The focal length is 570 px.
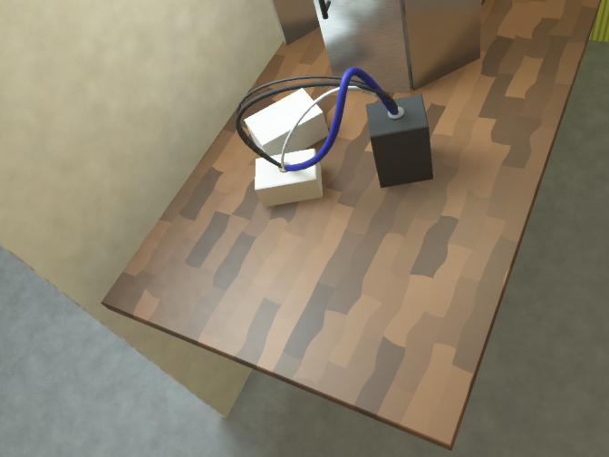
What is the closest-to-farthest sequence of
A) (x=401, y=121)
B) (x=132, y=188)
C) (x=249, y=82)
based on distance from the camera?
(x=401, y=121) < (x=132, y=188) < (x=249, y=82)

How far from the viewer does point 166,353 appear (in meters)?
1.399

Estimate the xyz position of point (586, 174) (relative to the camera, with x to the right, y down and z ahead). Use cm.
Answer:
(98.7, -18.9, 191.7)

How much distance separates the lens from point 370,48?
43.00 inches

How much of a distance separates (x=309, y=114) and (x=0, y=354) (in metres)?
1.625

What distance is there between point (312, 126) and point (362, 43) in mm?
187

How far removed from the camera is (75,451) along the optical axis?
5.972 feet

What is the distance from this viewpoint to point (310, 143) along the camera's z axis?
1.142 metres

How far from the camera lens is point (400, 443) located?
1586 millimetres

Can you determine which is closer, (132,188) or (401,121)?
(401,121)

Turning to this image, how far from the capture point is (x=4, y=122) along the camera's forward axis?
2.916ft

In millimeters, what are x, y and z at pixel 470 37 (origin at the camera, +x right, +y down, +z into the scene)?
(334, -384, 1118)

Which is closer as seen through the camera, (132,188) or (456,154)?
(456,154)

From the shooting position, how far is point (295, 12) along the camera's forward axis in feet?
4.233

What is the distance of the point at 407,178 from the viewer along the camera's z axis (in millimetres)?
1021

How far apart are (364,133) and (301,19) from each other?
367mm

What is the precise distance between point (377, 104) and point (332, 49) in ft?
0.733
